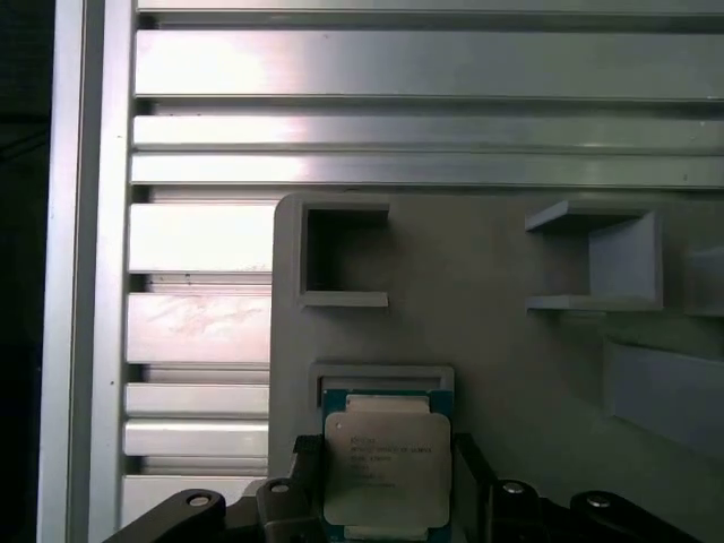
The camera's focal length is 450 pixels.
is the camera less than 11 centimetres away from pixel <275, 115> no
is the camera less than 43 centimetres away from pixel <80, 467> yes
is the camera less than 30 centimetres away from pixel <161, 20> yes
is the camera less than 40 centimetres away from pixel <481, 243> yes
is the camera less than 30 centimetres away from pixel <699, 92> yes
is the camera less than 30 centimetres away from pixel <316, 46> yes
